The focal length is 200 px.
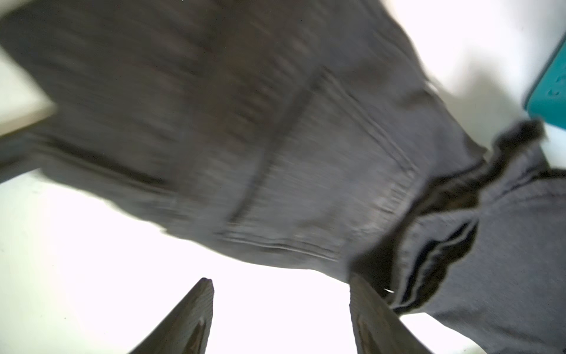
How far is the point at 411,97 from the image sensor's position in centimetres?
13.7

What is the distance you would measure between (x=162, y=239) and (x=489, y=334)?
17.98 inches

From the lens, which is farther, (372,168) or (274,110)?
(372,168)

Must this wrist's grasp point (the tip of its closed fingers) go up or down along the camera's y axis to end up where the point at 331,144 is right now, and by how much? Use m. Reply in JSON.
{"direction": "up", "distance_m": 0.071}

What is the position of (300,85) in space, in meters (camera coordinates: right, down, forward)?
(0.011, -0.051, 0.121)

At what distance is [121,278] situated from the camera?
184 millimetres

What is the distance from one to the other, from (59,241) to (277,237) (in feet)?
0.58

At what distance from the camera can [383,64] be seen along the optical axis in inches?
4.92

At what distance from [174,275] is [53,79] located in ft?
0.55

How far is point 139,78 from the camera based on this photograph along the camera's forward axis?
114 millimetres

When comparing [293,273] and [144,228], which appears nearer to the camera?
[144,228]

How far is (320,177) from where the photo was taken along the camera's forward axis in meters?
0.15

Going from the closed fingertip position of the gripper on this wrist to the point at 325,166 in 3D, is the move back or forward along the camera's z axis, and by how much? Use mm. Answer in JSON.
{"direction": "forward", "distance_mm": 50}

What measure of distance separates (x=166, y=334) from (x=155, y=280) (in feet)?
0.54

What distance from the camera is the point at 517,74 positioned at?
0.18 metres

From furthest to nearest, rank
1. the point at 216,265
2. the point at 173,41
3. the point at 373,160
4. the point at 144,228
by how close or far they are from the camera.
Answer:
the point at 216,265 → the point at 144,228 → the point at 373,160 → the point at 173,41

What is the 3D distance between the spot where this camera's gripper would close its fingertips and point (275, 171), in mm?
70

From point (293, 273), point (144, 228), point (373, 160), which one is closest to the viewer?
point (373, 160)

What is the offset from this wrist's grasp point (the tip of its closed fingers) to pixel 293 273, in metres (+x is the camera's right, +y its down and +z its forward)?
(0.014, 0.054, 0.134)

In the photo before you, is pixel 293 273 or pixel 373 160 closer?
pixel 373 160

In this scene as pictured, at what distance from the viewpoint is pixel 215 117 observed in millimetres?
122

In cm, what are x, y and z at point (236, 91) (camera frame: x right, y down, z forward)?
(-2.7, -4.7, 11.8)

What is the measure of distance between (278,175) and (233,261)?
11.4cm

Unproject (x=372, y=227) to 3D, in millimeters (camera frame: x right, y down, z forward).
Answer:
(80, 44, 176)

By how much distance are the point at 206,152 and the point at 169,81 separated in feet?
0.14

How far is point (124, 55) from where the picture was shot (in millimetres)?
109

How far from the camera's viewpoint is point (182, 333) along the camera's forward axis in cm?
6.7
